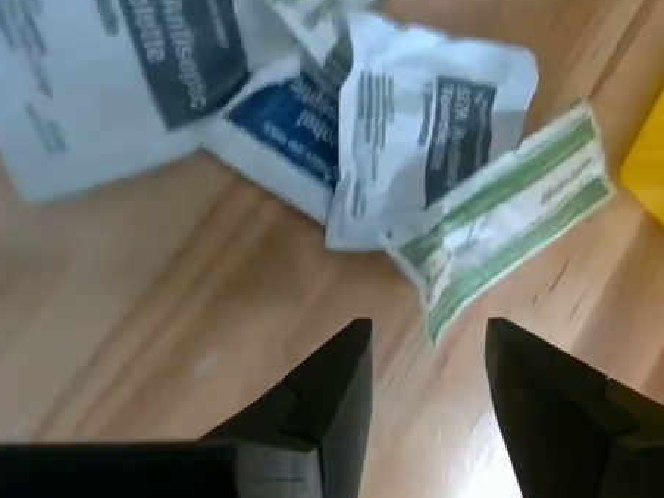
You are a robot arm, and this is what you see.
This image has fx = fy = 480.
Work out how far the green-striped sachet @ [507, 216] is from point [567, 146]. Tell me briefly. About 2.9 centimetres, straight-line.
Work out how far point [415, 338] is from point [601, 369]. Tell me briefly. About 7.7 centimetres, straight-line.
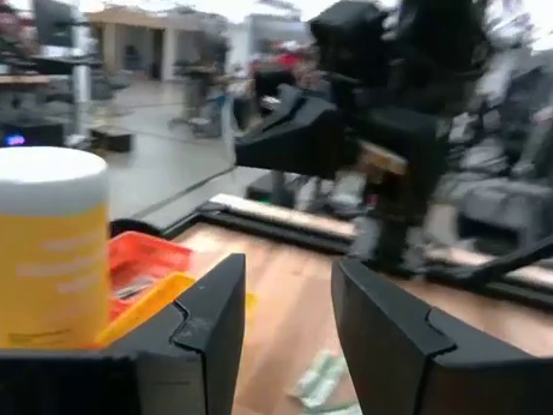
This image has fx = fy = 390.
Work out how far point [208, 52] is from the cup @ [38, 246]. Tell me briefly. About 576.2 centimetres, straight-line.
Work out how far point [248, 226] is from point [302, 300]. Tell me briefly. About 24.9 centimetres, straight-line.
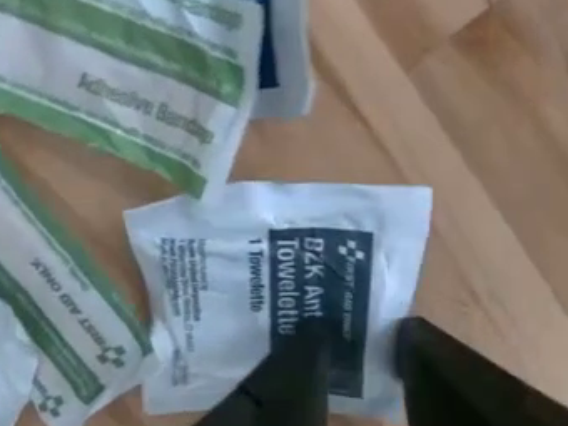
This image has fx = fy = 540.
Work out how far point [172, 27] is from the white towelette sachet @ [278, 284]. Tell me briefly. About 4.0 centimetres, straight-line.
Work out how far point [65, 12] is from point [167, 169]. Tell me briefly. About 2.5 centimetres, straight-line.
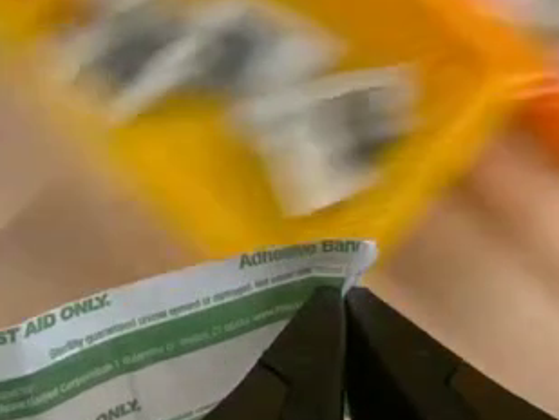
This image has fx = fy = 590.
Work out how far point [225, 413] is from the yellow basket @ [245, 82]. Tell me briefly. About 17.9 centimetres, straight-line.
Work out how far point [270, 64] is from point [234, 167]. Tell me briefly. About 4.3 centimetres, straight-line.
